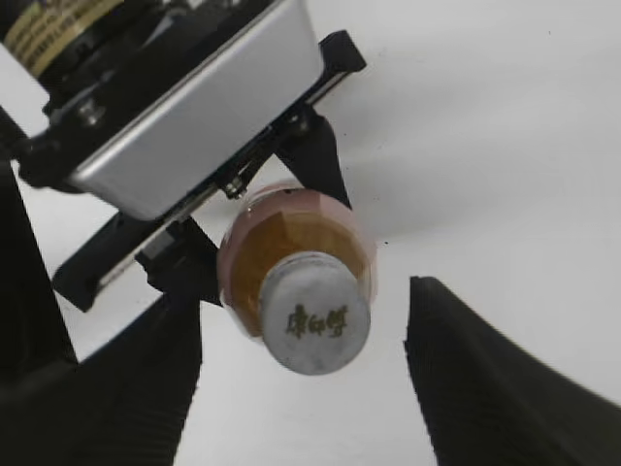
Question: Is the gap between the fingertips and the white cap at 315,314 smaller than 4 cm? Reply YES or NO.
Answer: YES

